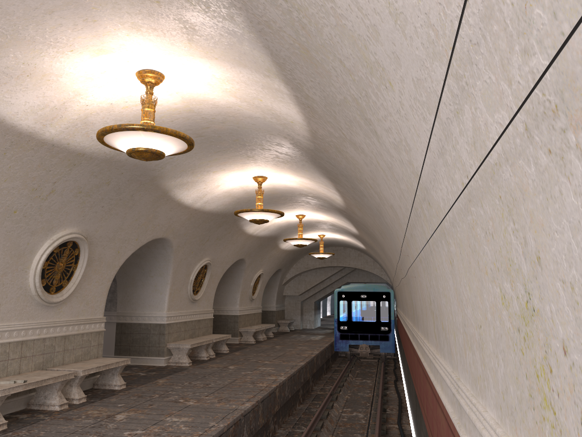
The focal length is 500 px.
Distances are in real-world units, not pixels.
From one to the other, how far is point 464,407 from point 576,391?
1507 mm

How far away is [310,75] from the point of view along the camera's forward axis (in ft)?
12.2

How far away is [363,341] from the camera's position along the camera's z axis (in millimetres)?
18060

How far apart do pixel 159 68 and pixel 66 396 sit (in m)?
5.33

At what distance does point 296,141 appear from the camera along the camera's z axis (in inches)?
268

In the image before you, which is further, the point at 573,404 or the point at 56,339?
the point at 56,339

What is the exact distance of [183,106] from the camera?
21.0ft

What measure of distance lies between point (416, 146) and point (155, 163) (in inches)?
257

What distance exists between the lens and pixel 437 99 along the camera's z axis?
4.97 ft

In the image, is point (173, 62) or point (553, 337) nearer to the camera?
point (553, 337)

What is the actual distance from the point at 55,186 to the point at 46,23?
3.08 m

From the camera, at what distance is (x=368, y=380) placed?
1701cm

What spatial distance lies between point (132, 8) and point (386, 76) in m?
2.91

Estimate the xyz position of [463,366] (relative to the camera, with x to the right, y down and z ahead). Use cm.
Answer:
(83, 71, 243)

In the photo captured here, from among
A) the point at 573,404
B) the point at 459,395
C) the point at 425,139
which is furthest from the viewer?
the point at 459,395

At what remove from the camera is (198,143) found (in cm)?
783

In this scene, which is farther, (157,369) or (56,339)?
(157,369)

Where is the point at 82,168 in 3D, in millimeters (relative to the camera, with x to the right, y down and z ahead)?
(-2928, -699, 7086)

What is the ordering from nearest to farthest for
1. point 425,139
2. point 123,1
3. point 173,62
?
point 425,139
point 123,1
point 173,62

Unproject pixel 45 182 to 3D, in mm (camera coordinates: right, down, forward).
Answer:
(-3286, -475, 6738)

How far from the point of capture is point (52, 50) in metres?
4.79

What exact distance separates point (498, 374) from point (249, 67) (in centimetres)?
375

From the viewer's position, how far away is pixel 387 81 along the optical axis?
7.01 ft
